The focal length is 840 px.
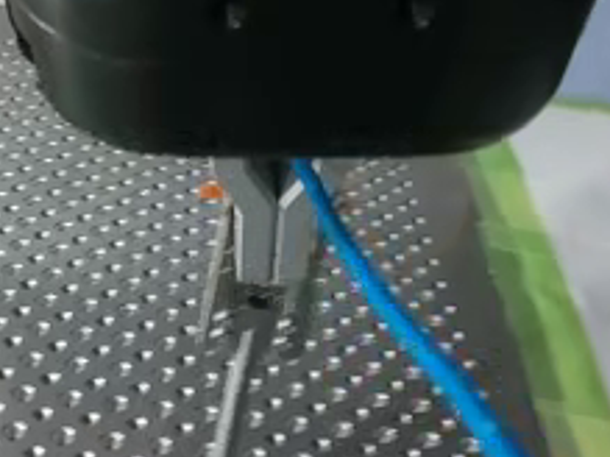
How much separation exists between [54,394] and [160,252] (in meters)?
0.115

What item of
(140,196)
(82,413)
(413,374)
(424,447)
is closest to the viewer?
(82,413)

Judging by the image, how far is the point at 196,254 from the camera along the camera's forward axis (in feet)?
1.497

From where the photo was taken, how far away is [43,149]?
50.7cm

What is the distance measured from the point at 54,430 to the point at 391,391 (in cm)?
15.8

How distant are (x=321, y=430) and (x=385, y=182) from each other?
221 millimetres

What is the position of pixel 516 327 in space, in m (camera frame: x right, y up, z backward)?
(0.112, -0.053, -0.469)

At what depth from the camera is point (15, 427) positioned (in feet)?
1.122

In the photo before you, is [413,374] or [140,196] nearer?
[413,374]

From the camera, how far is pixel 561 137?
0.675 m

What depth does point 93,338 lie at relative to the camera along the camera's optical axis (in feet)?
1.281

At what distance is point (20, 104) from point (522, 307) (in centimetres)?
33.6

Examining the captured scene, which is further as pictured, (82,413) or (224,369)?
(224,369)

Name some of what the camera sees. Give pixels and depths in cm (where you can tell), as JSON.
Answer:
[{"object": "cable", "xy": [416, 346]}, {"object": "clip", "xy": [254, 307], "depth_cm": 24.9}]

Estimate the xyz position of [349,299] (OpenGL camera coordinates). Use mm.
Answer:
(23, -38, -456)

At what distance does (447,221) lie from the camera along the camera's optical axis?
53.7 centimetres

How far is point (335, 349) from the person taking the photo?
0.421 m

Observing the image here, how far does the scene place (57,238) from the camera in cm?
44.2
